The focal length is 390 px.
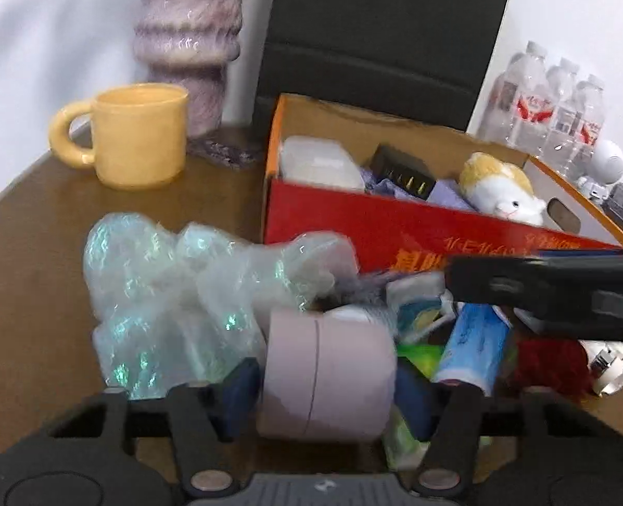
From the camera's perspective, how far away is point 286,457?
0.15m

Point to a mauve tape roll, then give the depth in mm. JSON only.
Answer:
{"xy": [329, 381], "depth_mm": 131}

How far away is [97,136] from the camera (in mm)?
298

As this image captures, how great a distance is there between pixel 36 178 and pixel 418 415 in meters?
0.39

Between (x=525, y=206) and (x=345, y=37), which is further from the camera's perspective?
(x=345, y=37)

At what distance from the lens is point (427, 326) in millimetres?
202

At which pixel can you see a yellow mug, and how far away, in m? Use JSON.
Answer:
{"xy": [139, 137], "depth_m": 0.299}

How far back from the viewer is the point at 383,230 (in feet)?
0.78

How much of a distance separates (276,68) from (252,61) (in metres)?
0.11

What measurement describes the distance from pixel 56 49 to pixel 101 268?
503mm

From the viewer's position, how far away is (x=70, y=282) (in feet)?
0.71

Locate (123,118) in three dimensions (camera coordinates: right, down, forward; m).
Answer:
(-0.157, -0.113, 0.284)

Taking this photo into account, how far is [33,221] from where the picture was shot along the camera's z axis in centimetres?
25.9

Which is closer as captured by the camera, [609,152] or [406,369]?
[406,369]

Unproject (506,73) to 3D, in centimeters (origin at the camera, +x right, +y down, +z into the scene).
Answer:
(28.3, -26.9, 47.8)

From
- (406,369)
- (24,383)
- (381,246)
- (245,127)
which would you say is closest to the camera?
(406,369)

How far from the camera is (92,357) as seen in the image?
0.18 m

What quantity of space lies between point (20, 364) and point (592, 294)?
0.25m

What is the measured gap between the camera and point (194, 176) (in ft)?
1.18
